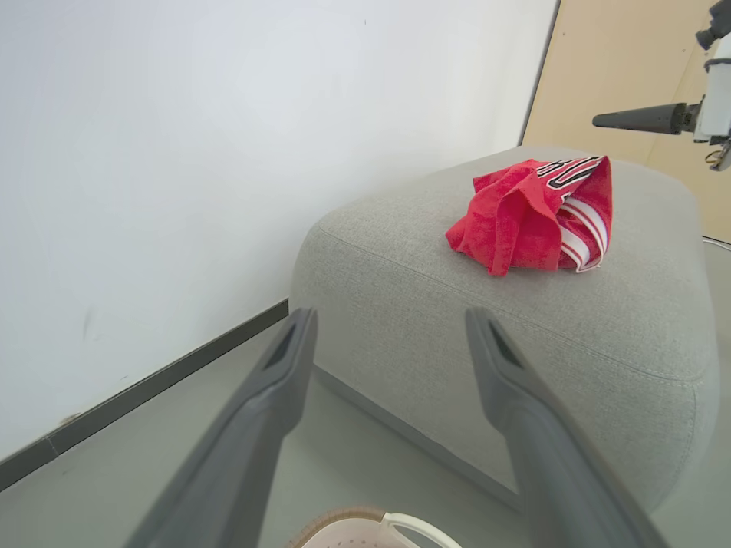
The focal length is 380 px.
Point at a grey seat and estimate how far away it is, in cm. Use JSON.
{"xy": [522, 329], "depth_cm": 39.5}
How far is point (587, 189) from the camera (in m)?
0.400
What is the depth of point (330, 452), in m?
0.588
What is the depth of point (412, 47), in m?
0.875
